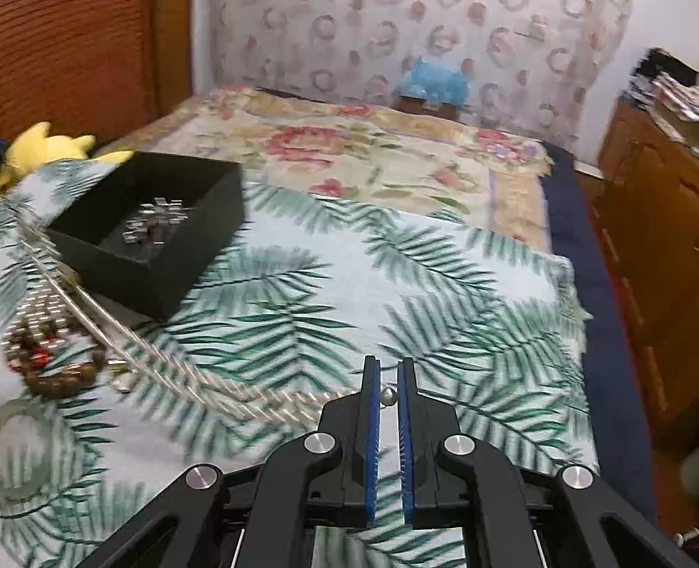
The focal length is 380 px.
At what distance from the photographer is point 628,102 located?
1384 mm

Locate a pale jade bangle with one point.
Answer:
(21,451)

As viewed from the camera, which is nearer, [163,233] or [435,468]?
[435,468]

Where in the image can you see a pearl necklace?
(241, 390)

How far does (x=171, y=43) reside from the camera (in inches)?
65.16

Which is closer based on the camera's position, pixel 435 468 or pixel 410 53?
pixel 435 468

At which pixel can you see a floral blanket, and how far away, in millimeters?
(359, 144), 1120 millimeters

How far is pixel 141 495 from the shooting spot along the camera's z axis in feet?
0.526

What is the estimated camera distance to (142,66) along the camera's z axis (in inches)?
42.49

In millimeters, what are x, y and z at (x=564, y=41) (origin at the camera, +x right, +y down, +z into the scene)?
(1042, -1223, 1379)

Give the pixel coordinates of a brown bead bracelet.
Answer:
(55,359)

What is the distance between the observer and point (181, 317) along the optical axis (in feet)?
0.817

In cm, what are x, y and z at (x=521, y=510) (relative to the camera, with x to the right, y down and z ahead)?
(3.0, 4.1, 5.4)

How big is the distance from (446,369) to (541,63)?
6.416ft

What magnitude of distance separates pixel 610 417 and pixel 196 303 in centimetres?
62.2

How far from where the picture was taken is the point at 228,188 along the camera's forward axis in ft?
0.909

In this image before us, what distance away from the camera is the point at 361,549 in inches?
5.96

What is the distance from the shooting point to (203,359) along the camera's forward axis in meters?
0.227

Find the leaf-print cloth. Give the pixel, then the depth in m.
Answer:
[328,291], 0.272 m

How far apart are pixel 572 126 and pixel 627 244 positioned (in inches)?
29.63

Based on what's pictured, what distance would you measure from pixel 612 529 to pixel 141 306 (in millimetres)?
277

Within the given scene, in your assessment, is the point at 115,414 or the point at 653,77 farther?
the point at 653,77
